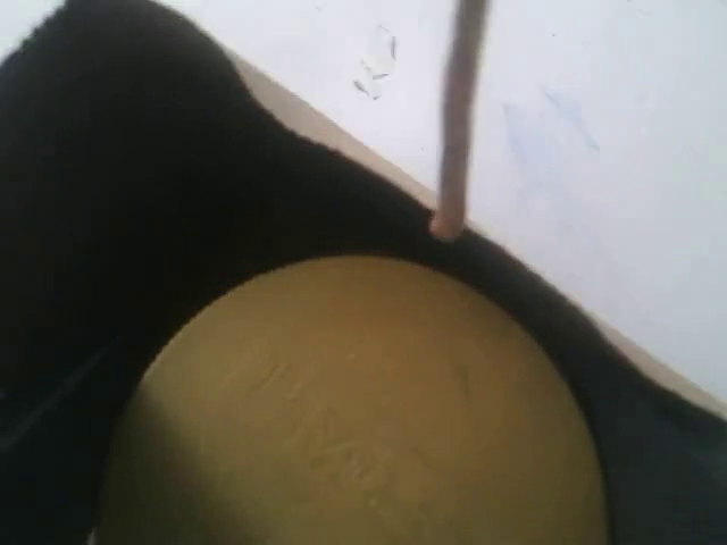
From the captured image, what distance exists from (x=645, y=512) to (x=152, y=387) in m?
0.082

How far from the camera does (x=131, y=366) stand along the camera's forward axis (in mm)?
105

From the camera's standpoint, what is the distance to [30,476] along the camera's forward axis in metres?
0.075

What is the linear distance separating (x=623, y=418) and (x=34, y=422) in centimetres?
9.4

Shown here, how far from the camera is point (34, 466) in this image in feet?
0.252

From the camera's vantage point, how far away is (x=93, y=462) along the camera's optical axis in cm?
9.3

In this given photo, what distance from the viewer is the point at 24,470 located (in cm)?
7.4

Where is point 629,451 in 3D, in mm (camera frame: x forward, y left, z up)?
(94, -45, -34)

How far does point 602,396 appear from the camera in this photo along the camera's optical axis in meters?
0.105

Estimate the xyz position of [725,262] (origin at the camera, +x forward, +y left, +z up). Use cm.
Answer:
(28.6, -18.3, -0.8)

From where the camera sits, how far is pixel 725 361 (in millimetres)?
278

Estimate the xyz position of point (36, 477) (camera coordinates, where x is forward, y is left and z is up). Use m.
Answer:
(0.077, 0.044, -0.031)

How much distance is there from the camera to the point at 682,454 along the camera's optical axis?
0.084 m

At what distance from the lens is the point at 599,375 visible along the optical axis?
4.38 inches
